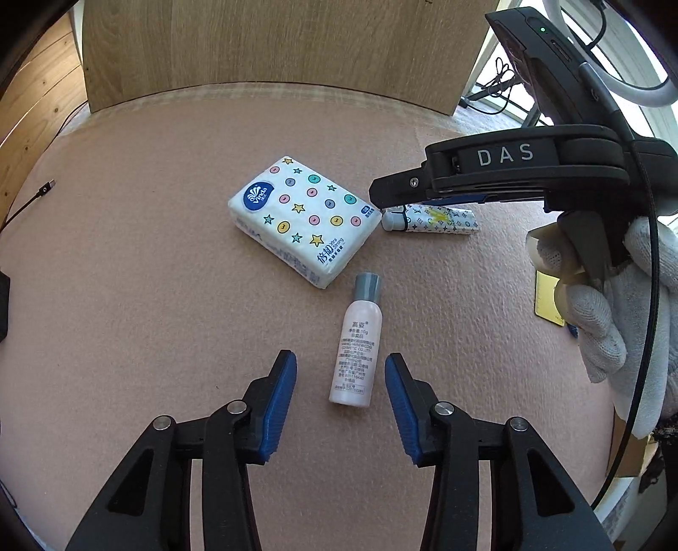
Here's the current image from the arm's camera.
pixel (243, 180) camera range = 167 mm.
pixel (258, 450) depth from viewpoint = 60 mm.
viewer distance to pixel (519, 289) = 178 mm.
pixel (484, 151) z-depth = 70 mm.
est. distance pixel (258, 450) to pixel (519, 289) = 211 mm.
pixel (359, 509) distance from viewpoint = 106 mm.
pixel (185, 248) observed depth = 141 mm.
